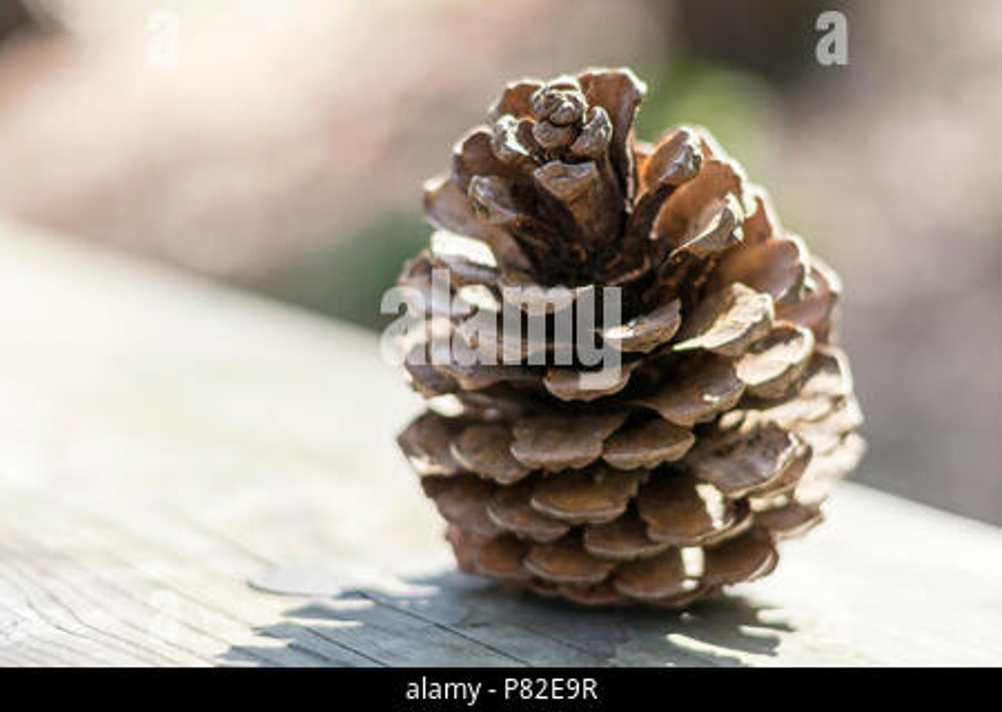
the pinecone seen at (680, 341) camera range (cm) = 25
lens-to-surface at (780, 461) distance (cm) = 25
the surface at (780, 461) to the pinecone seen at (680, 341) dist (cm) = 2
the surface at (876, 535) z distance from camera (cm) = 31
